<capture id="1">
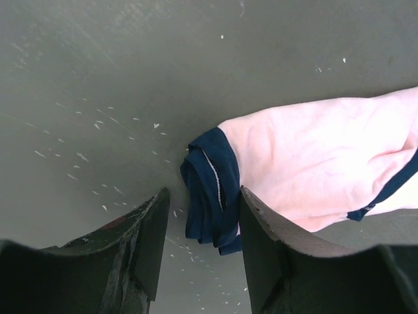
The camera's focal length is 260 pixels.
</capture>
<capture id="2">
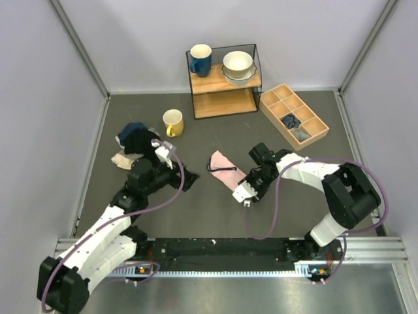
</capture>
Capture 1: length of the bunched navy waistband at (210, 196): 0.065 meters
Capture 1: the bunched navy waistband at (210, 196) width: 0.027 meters
